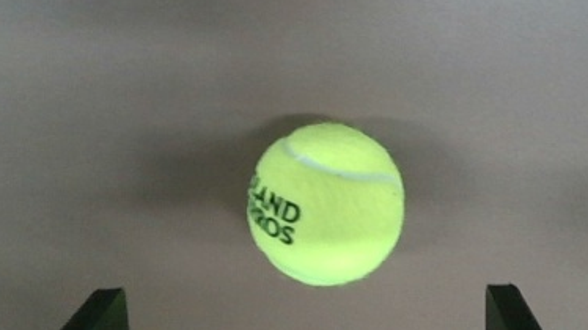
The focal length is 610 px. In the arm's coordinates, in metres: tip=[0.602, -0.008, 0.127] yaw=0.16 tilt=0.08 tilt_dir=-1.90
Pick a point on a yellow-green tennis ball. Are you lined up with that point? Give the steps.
Yellow-green tennis ball: at (326, 203)
Spot straight below the gripper: (324, 199)
Gap right in the picture ≈ 0.000 m
Gap up in the picture ≈ -0.001 m
Picture right, in the arm's axes = (cos(yaw), sin(yaw)) = (cos(0.16), sin(0.16)) = (0.987, 0.159)
Picture up, in the arm's axes = (-sin(yaw), cos(yaw)) = (-0.159, 0.987)
Move = gap right × picture right + gap up × picture up = 0.000 × (0.987, 0.159) + (-0.001) × (-0.159, 0.987) = (0.000, -0.001) m
Goal = tip + move = (0.602, -0.008) + (0.000, -0.001) = (0.602, -0.009) m
Distance to move = √(0.000² + (-0.001)²) = 0.001 m
Lined up (within 0.02 m)? 0.001 < 0.02, so yes
